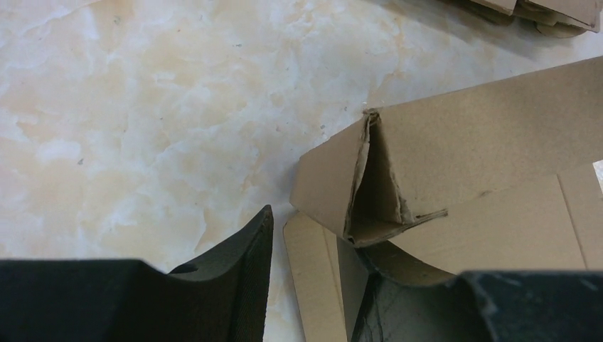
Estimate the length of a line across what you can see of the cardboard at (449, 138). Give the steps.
True size ≈ 2.9 cm
Endpoints: (434, 96), (471, 199)
Size in the image = √((471 − 434)² + (199 − 96)²) = 109 px
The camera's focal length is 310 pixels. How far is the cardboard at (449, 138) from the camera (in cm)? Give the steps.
Distance from the camera = focal length × true size ÷ size in the image = 310 × 2.9 ÷ 109 = 8.2 cm
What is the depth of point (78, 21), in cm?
20.8
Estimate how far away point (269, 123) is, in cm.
21.5
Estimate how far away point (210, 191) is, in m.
0.203
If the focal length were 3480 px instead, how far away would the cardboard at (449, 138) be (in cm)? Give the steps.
Distance from the camera = focal length × true size ÷ size in the image = 3480 × 2.9 ÷ 109 = 92.6 cm
